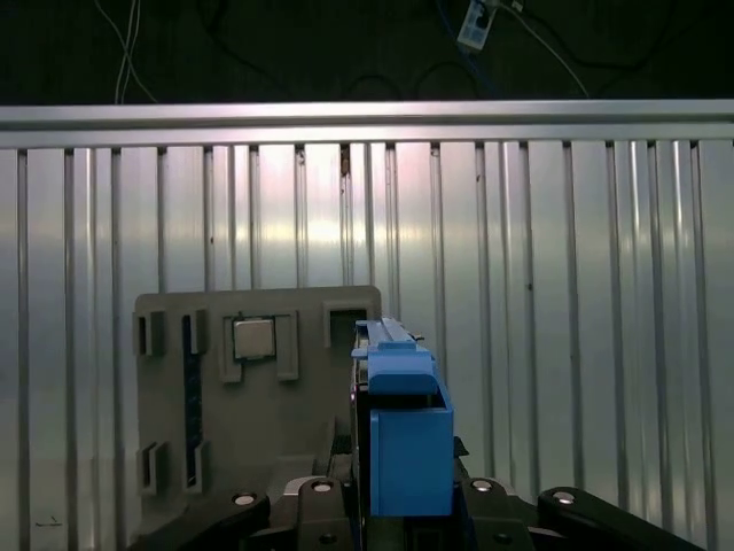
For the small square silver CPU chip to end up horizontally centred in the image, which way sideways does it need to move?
right
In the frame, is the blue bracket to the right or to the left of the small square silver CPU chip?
right
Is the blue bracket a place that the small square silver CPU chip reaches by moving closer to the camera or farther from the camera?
closer
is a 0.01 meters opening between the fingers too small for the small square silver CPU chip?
yep
